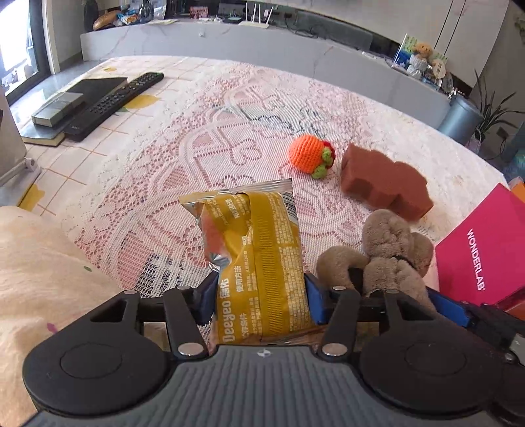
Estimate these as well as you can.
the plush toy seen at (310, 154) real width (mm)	50
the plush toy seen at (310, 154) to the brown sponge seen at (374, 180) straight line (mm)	74
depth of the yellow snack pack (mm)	140
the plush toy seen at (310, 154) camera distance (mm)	247
